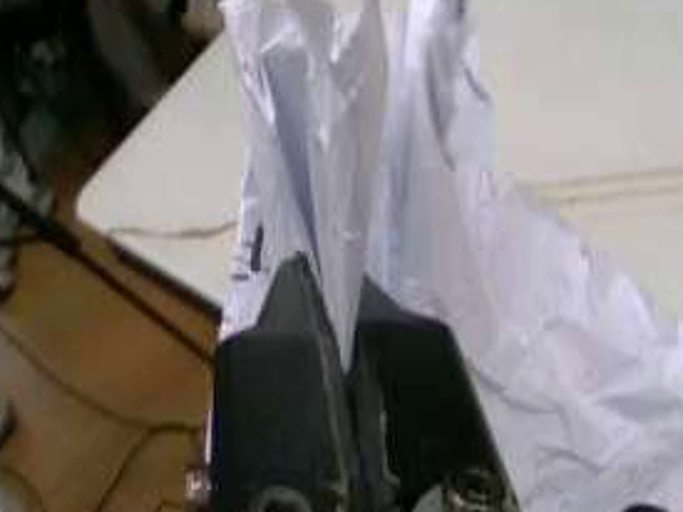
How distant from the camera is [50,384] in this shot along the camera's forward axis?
6.404ft

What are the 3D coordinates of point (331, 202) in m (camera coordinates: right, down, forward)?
(-0.002, -0.007, 0.135)

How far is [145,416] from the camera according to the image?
5.689ft

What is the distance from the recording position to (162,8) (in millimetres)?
2183

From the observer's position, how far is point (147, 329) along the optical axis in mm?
1925

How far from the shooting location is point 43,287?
2273 mm

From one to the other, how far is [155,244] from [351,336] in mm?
434

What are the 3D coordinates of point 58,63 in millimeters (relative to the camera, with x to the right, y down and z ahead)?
(-892, -457, 2430)

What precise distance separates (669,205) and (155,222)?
332 millimetres

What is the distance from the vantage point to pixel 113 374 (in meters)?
1.88

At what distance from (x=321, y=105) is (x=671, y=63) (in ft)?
1.13

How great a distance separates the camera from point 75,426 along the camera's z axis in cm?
180.4

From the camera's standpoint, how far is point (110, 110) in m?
2.39

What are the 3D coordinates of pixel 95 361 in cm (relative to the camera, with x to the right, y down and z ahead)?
(-61.8, 19.5, 193.7)

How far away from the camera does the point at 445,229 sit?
149 millimetres

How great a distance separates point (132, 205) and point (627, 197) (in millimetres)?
352
